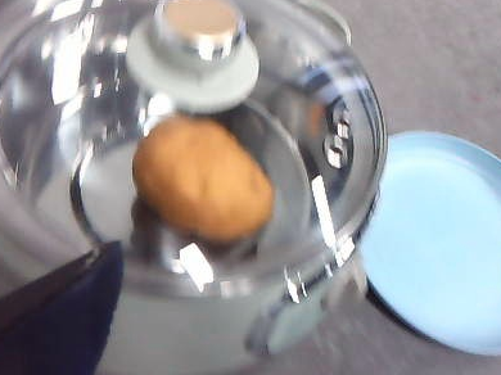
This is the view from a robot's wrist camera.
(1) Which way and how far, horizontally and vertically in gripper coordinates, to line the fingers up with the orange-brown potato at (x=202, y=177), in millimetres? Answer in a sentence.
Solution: The in-plane displacement from the gripper axis to the orange-brown potato at (x=202, y=177) amounts to 72 millimetres left and 73 millimetres down.
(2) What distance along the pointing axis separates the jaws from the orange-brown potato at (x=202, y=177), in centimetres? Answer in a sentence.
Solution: To be level with the orange-brown potato at (x=202, y=177), the gripper must still advance 20.5 centimetres.
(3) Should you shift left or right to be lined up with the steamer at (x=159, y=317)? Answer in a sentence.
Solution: To line up with the steamer at (x=159, y=317), the gripper must shift left.
